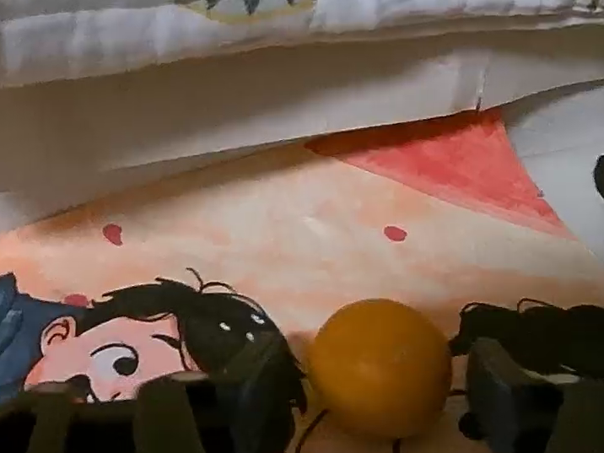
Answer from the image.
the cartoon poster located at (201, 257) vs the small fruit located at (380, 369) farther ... the cartoon poster
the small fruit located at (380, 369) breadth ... 3.5 cm
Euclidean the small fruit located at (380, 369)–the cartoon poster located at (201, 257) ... 8.1 cm
